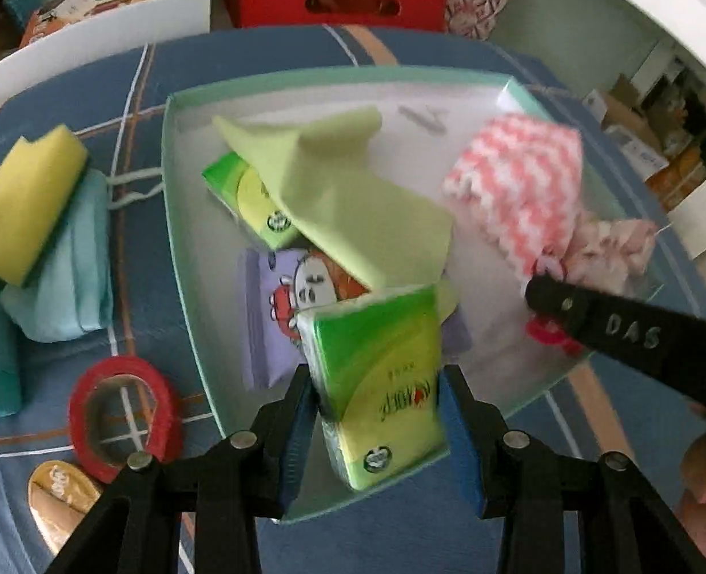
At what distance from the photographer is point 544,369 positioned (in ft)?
0.562

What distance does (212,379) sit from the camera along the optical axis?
0.404 feet

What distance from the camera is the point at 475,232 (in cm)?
20.3

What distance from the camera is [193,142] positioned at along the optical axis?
0.637ft

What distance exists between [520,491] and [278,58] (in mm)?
337

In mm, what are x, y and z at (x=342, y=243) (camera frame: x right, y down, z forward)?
(-4, -18, 146)

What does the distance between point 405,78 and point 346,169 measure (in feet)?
0.408

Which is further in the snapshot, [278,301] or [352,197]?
[352,197]

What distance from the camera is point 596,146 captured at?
29.8cm

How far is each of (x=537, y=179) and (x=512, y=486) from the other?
0.515 feet

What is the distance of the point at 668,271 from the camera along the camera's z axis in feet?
0.777

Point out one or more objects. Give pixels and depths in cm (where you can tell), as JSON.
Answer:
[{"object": "mint-rimmed white tray", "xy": [171, 212], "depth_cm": 14.4}, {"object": "purple cartoon pack", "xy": [274, 303], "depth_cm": 13.7}, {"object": "pale blue cloth", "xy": [74, 269], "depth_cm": 12.5}, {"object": "lime cloth", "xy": [331, 189], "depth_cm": 16.4}, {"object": "yellow sponge", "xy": [23, 212]}, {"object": "red-framed mirror", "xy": [120, 418]}]

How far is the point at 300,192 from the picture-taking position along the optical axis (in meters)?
0.155

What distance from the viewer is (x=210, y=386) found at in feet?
0.382

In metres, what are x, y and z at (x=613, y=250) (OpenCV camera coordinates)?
(0.179, -0.025, 0.193)

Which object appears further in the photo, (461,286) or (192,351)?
(461,286)

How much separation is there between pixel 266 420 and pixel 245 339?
0.175 feet

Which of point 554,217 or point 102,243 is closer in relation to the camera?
point 102,243
